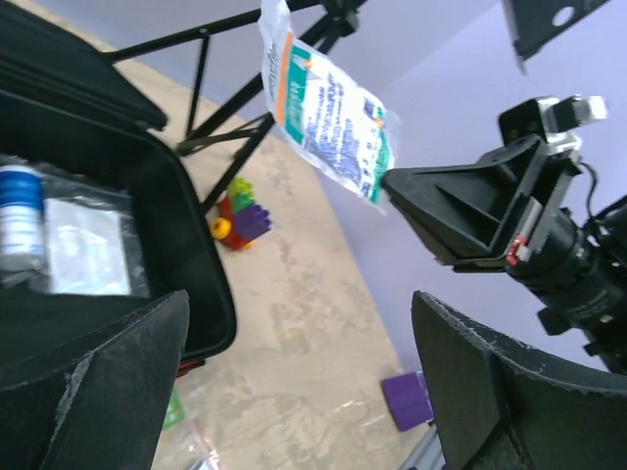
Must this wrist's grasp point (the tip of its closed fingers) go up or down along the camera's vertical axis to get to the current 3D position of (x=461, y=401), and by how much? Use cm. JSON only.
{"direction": "down", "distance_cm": 1.8}

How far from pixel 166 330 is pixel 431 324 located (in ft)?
0.286

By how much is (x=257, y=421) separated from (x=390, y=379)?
1.131 feet

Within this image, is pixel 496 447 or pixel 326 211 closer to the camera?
pixel 496 447

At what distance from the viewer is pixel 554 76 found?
77.2 cm

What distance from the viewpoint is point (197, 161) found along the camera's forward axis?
22.43 inches

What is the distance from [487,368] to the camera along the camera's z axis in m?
0.084

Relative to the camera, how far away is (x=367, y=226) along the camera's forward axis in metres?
0.925

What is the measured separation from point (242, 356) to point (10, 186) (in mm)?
280

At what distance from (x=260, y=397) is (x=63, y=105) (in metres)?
0.349

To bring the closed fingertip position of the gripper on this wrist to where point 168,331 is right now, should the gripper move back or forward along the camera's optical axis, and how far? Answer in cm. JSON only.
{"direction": "back", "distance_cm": 2.1}

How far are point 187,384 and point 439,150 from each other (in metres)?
0.730

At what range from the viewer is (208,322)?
0.345m

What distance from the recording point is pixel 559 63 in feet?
2.527

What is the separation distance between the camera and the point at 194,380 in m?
0.377

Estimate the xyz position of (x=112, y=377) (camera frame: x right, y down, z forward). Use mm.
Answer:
(-50, 34, 92)

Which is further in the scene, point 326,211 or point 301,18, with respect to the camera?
point 326,211

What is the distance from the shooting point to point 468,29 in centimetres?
87.3

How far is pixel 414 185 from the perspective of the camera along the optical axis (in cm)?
23.9

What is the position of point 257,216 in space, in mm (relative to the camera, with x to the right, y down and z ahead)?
(-83, -28, 504)

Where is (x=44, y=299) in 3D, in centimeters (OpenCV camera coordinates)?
(-21.3, 4.7, 29.3)

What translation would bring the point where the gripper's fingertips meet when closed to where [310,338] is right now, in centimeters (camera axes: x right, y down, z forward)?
(-0.7, 12.9, 43.6)

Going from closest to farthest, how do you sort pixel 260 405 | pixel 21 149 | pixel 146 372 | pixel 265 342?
pixel 146 372, pixel 21 149, pixel 260 405, pixel 265 342

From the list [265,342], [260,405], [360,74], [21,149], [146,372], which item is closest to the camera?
[146,372]

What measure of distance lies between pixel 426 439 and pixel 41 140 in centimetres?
76.6

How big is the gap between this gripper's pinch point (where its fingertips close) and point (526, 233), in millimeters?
164
